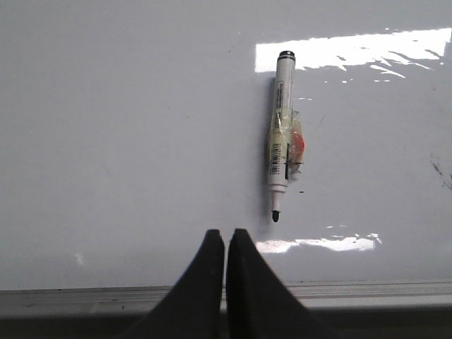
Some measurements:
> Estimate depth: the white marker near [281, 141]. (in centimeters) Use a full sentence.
The estimated depth of the white marker near [281, 141] from the camera is 26.2 cm.
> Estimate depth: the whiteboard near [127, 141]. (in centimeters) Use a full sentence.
The estimated depth of the whiteboard near [127, 141] from the camera is 28.7 cm.
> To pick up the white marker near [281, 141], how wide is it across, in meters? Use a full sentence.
The white marker near [281, 141] is roughly 0.015 m across.
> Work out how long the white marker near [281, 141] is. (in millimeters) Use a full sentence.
The true length of the white marker near [281, 141], not its pixel size, is 135 mm.
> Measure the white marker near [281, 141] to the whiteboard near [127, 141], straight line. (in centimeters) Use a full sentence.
Taking depth into account, the white marker near [281, 141] and the whiteboard near [127, 141] are 12.5 cm apart.
